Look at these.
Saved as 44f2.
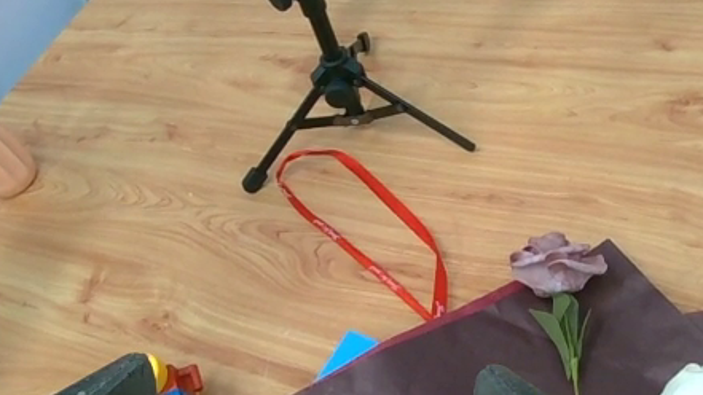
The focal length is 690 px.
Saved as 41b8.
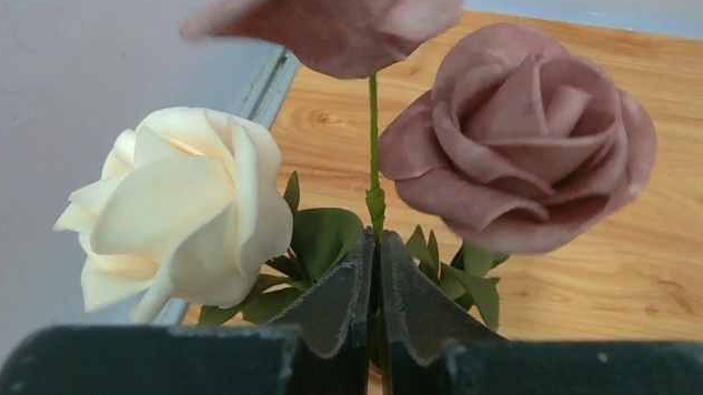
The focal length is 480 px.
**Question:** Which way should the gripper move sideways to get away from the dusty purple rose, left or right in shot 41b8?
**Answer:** left

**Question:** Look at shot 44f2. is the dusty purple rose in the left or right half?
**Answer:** right

